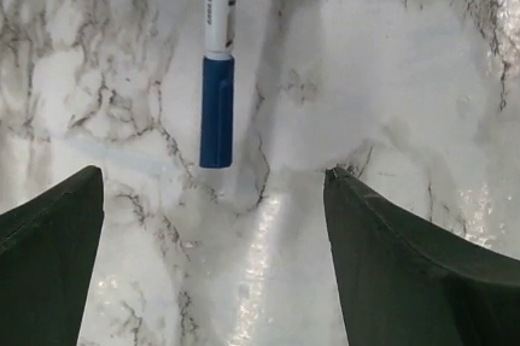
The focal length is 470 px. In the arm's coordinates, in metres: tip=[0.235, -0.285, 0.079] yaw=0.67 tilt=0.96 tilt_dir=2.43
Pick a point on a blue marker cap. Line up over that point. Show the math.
Blue marker cap: at (216, 133)
Where the gripper would land: (258, 169)
Offset right in the image ≈ -0.003 m
Offset up in the image ≈ 0.015 m
Image right, in the arm's axes = (cos(yaw), sin(yaw)) = (cos(0.67), sin(0.67)) = (0.784, 0.621)
Image up, in the arm's axes = (-sin(yaw), cos(yaw)) = (-0.621, 0.784)
Move = offset right * image right + offset up * image up = -0.003 * (0.784, 0.621) + 0.015 * (-0.621, 0.784) = (-0.012, 0.010) m
New position = tip + move = (0.235, -0.285) + (-0.012, 0.010) = (0.223, -0.275) m
Length of the move = sqrt((-0.012)^2 + 0.010^2) = 0.016 m
Lined up before the move (within 0.02 m)? 0.016 < 0.02, so yes
